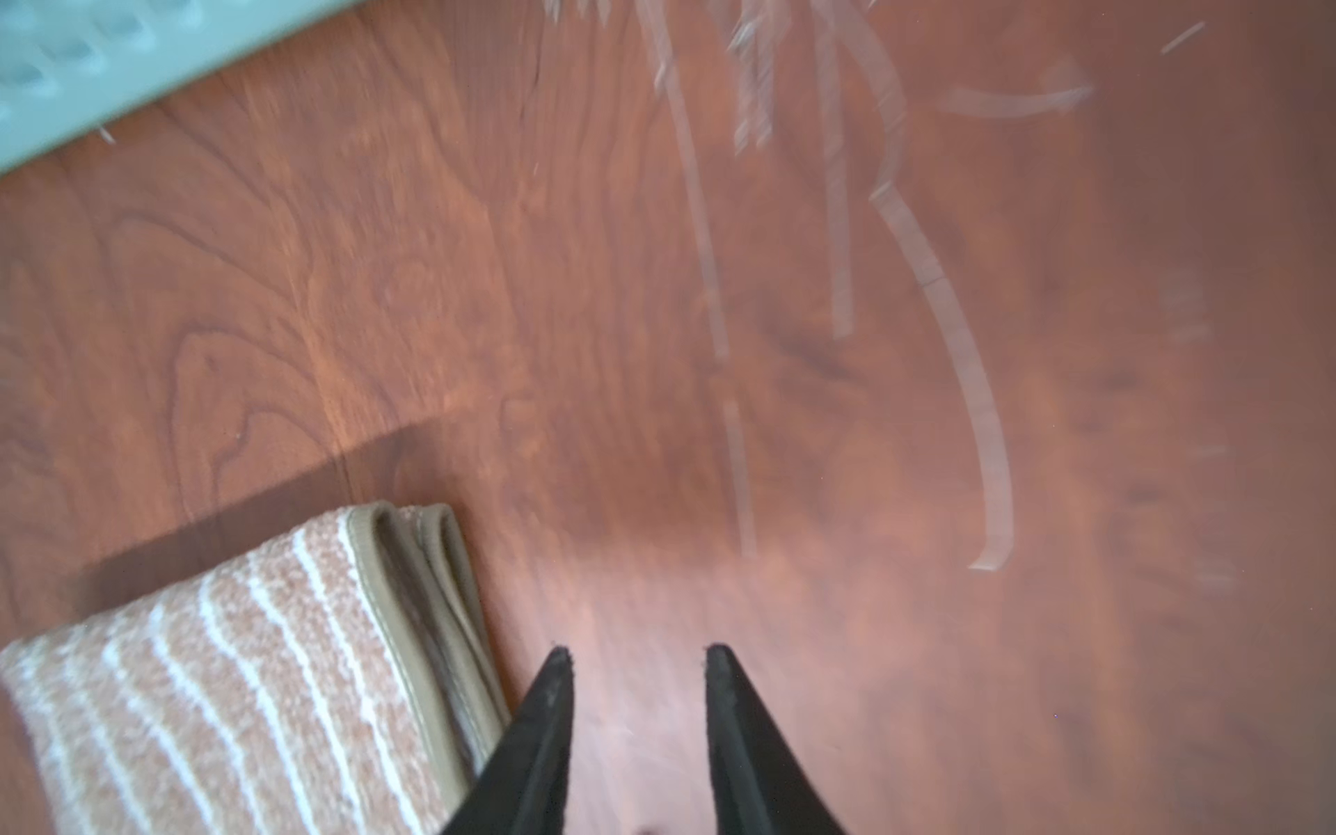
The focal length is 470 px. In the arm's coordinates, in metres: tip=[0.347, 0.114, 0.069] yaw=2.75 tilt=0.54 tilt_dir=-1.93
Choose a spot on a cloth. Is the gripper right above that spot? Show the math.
Cloth: pixel (285, 697)
Spot straight below the gripper: (655, 596)
Gap right in the image ≈ -0.111 m
Gap up in the image ≈ -0.027 m
Image right, in the arm's axes = (cos(yaw), sin(yaw)) = (cos(2.75), sin(2.75)) = (-0.924, 0.382)
Image up, in the arm's axes = (-sin(yaw), cos(yaw)) = (-0.382, -0.924)
Move = gap right * image right + gap up * image up = -0.111 * (-0.924, 0.382) + (-0.027) * (-0.382, -0.924) = (0.113, -0.017) m
Goal = tip + move = (0.347, 0.114) + (0.113, -0.017) = (0.460, 0.097) m
Distance to move = sqrt(0.113^2 + (-0.017)^2) = 0.114 m
Lined up (within 0.02 m)? 0.114 >= 0.02, so no
